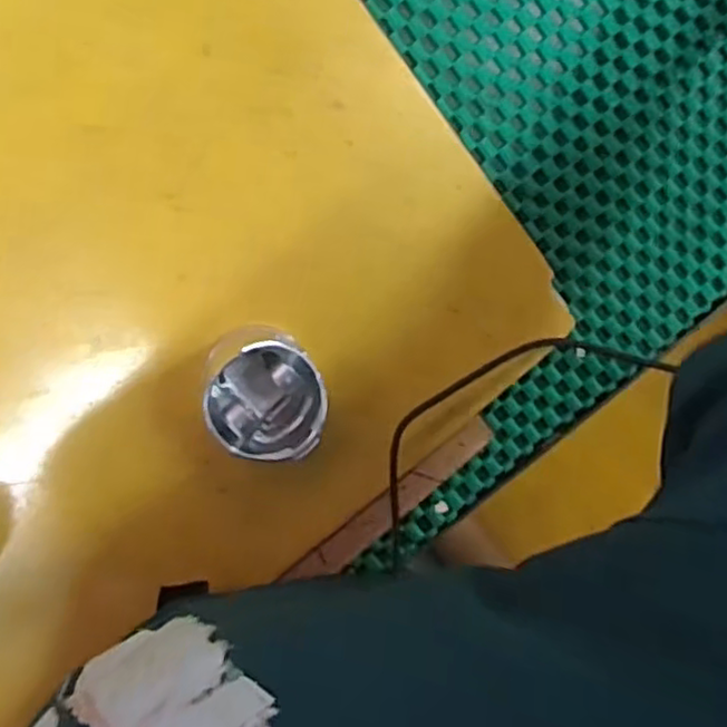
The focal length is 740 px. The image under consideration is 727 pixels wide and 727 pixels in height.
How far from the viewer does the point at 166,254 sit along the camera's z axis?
0.450 metres

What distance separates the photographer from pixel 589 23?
48.2 centimetres

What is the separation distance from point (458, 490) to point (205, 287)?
0.758 feet

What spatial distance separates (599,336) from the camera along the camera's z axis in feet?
1.780

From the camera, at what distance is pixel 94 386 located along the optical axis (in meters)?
0.457

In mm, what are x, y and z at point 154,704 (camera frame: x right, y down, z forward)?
(-69, 109, 251)

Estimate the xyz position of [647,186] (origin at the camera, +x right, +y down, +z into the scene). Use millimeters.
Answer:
(193, -125, 523)

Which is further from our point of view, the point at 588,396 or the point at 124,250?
the point at 588,396

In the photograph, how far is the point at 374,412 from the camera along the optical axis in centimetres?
49.3

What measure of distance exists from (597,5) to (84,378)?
0.415 m

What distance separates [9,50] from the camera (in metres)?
0.383

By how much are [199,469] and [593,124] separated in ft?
1.141

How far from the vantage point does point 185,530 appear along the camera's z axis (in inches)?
19.24

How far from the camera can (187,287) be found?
457 mm

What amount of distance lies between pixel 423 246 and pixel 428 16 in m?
0.148

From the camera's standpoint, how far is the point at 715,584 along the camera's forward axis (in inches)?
8.94

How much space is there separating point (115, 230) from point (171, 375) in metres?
0.099

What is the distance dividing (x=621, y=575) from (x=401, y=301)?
0.873 ft

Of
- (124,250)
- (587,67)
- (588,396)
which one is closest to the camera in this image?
(124,250)

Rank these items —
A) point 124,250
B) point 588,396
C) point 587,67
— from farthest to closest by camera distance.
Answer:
point 588,396
point 587,67
point 124,250

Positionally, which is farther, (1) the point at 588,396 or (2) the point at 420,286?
(1) the point at 588,396

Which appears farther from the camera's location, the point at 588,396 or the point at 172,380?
the point at 588,396

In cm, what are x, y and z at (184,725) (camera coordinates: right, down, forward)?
(-5.7, 10.9, 23.9)
